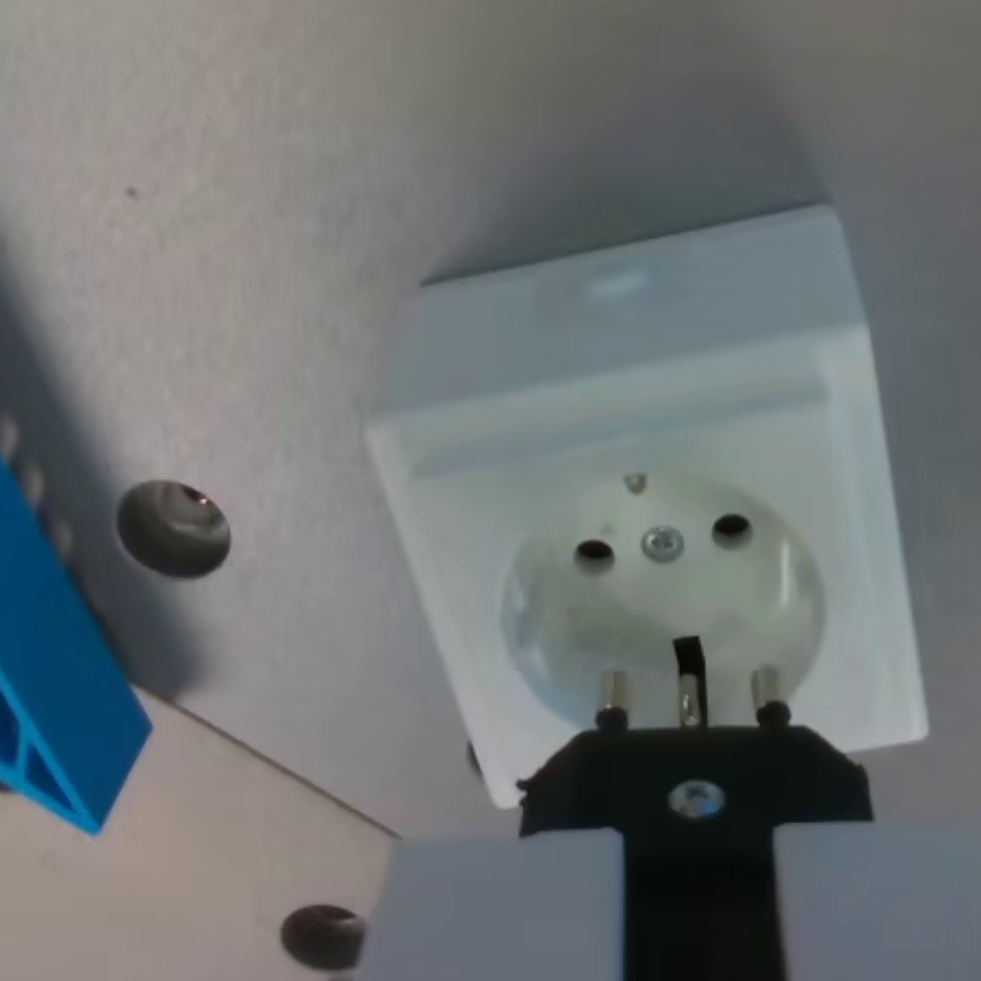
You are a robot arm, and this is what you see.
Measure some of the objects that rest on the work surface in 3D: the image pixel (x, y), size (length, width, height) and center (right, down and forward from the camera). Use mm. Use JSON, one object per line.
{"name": "white power socket", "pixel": [587, 465], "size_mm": [58, 58, 48], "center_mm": [23, 1, 182]}

